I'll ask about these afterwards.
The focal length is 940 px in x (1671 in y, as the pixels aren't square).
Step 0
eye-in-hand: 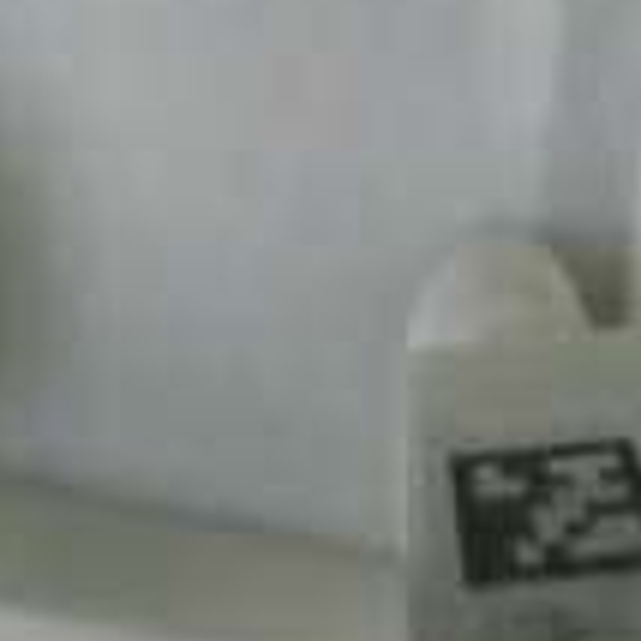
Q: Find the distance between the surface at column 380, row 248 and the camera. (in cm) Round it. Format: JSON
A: {"result_cm": 16}
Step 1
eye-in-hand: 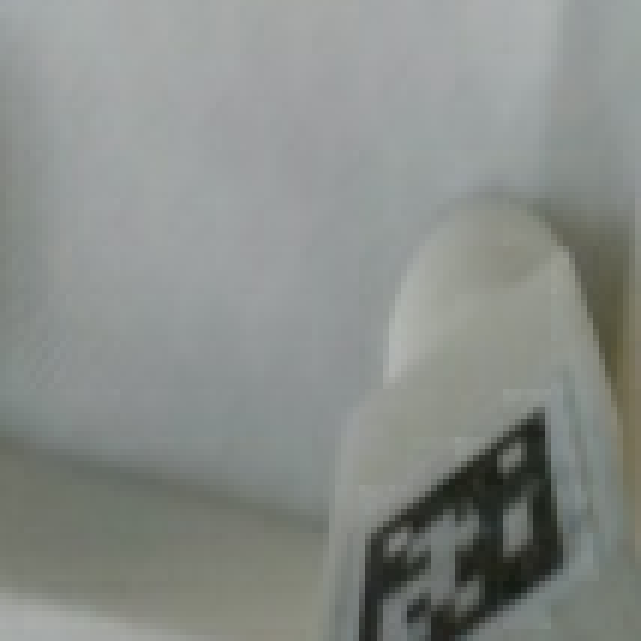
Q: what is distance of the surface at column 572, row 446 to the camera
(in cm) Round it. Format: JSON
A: {"result_cm": 9}
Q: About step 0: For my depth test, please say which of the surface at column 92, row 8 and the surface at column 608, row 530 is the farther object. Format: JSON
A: {"result": "surface at column 92, row 8"}
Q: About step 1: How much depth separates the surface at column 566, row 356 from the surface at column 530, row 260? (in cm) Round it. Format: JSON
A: {"result_cm": 3}
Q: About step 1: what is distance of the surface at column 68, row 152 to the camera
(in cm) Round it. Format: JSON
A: {"result_cm": 15}
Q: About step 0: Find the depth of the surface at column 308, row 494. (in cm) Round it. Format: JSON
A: {"result_cm": 16}
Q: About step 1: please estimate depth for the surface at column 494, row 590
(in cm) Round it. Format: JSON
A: {"result_cm": 8}
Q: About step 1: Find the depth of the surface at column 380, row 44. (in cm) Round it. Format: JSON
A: {"result_cm": 14}
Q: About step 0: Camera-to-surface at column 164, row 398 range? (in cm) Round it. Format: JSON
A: {"result_cm": 16}
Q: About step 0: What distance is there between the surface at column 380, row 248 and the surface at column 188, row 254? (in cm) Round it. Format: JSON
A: {"result_cm": 3}
